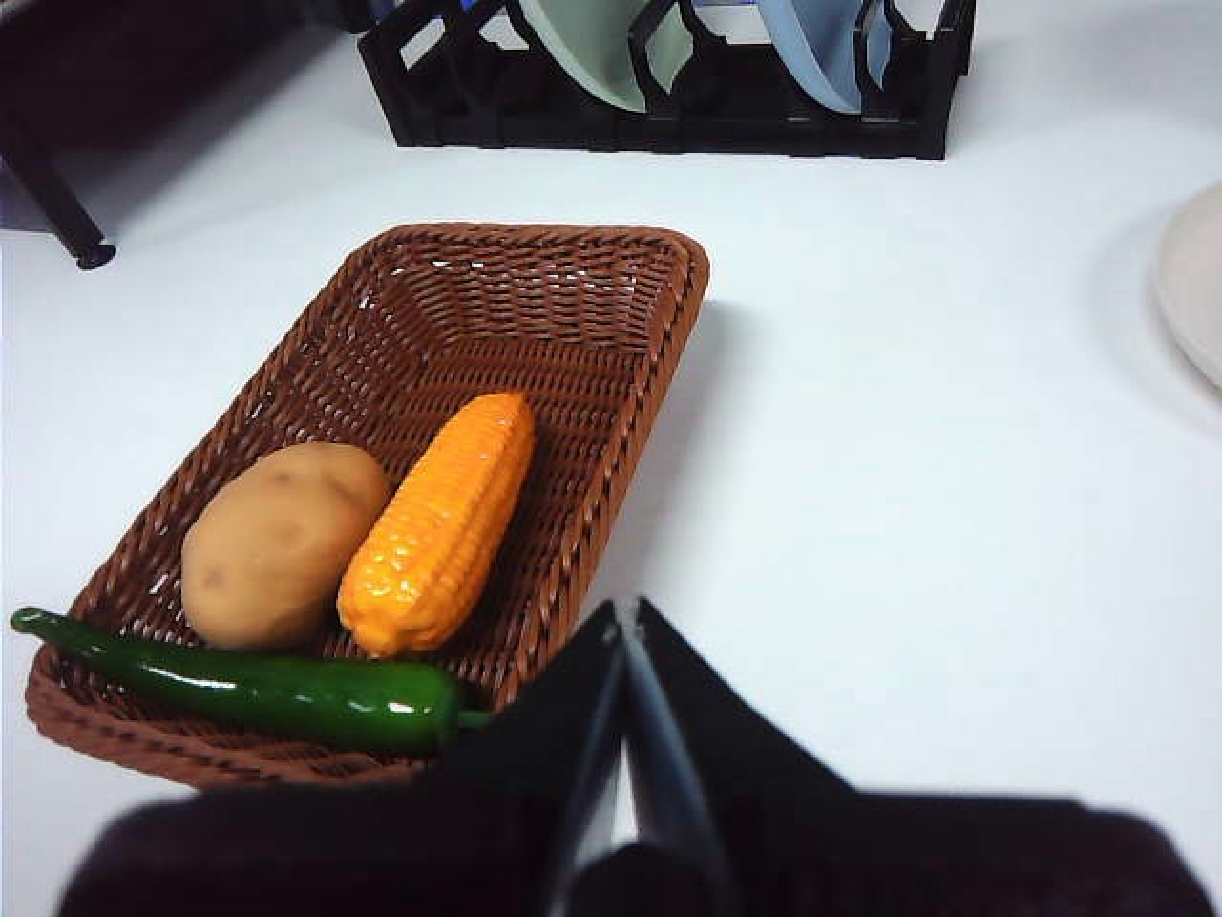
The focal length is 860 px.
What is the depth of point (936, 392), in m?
0.405
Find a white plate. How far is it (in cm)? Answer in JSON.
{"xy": [1190, 253], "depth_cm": 41.0}
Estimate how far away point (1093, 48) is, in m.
0.581
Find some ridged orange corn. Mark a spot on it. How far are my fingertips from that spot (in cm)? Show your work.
Where the fingertips would meet: pixel (633, 662), depth ~ 12.3 cm
Ridged orange corn: pixel (417, 574), depth ~ 30.8 cm
Forward = object depth - fingertip depth = 30.8 - 12.3 = 18.5 cm
Right of the fingertips ~ -7.6 cm
Down from the fingertips ~ 1.3 cm
Total distance = sqrt(forward**2 + right**2 + down**2) = sqrt(18.5**2 + (-7.6)**2 + 1.3**2) = 20.0 cm
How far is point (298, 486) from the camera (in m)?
0.333
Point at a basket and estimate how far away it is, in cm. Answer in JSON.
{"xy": [443, 314], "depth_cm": 47.2}
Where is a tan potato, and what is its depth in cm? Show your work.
Pixel: (270, 549)
Opposite edges: (224, 647), (322, 444)
Size in pixels = sqrt((322 - 224)**2 + (647 - 444)**2) = 225 px
Real size ~ 8.5 cm
Distance from the camera = focal length * real size / size in pixels = 860 * 8.5 / 225 = 32.5 cm
